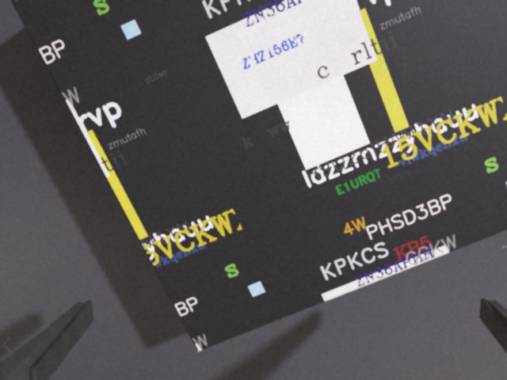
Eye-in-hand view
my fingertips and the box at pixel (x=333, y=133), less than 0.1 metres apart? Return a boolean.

True

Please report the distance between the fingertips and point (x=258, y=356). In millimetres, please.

82 millimetres.

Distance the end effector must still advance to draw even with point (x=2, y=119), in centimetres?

6.1 centimetres.

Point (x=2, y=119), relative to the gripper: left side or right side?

Left.

